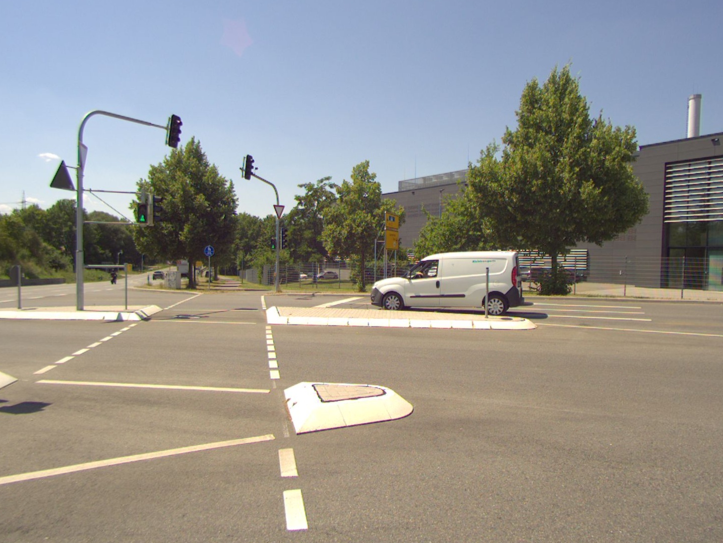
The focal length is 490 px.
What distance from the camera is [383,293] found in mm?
15541

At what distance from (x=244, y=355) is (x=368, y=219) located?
67.4ft

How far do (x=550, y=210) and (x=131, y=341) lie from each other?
17.6 meters

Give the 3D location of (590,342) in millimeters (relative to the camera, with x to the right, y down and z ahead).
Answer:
(4315, 1290, 9486)

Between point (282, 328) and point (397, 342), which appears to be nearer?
point (397, 342)

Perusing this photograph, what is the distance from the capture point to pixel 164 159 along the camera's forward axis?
37.4m

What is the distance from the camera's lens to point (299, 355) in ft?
25.5

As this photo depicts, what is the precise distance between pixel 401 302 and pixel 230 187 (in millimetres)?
28344

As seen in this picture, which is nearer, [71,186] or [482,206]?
[71,186]

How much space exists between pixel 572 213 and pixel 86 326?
1862cm

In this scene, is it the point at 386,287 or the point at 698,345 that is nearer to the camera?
the point at 698,345

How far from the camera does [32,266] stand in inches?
2412

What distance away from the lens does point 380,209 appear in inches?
1121

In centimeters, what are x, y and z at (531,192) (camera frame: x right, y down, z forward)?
(714, -322, 2111)

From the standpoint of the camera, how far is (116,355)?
7557 millimetres

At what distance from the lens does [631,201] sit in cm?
2146

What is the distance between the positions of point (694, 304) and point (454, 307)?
300 inches

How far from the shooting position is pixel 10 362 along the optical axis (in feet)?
22.5

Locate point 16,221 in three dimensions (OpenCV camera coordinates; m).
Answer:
(-42.95, -6.02, 59.19)

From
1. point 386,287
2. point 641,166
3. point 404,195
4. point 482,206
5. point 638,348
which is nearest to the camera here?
point 638,348

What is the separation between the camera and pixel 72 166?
511 inches

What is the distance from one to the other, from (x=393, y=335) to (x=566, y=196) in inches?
541

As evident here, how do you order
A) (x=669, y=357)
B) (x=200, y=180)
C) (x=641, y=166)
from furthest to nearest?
(x=641, y=166) → (x=200, y=180) → (x=669, y=357)
